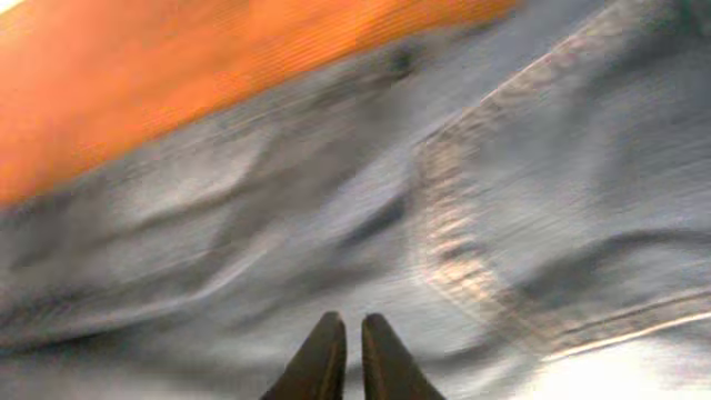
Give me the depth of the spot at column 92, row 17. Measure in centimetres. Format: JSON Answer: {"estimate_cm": 25.2}
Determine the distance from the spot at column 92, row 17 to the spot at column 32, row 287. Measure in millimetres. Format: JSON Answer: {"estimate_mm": 218}
